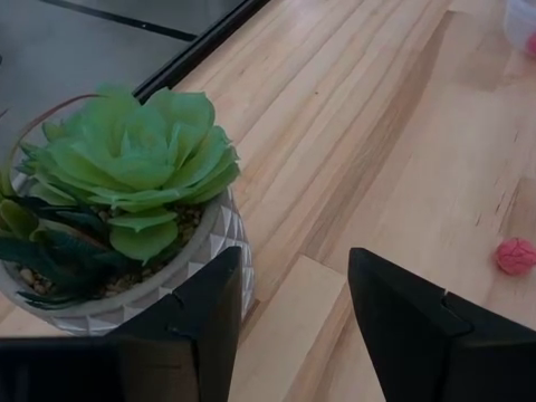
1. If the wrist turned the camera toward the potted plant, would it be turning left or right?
Left.
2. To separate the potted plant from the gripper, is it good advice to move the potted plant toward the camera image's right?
No.
